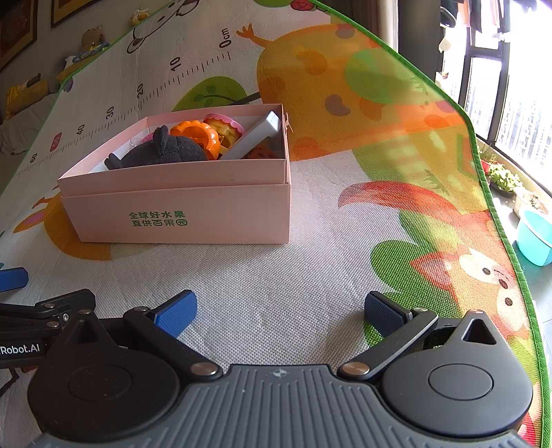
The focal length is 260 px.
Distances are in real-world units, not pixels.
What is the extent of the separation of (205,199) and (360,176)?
0.193 m

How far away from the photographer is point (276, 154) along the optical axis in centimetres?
22.2

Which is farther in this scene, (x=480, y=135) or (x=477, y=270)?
(x=480, y=135)

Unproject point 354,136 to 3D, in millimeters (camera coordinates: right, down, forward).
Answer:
(105, -136, 335)

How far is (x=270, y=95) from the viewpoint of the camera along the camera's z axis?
352mm

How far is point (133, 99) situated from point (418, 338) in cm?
58.0

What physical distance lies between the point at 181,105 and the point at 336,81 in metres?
0.260

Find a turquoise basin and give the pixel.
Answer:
(536, 238)

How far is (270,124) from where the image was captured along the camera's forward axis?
0.696 feet

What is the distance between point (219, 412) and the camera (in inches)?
1.65

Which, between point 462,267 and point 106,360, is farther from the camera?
point 462,267

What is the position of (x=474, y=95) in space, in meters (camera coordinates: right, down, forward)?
(2.171, -1.537, 1.946)

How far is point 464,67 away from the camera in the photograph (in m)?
1.944

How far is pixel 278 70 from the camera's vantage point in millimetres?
344

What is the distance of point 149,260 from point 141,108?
0.386 meters

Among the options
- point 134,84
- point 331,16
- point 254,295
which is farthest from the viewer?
point 134,84

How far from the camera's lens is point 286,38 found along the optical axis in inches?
13.19

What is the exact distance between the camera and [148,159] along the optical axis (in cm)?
18.4
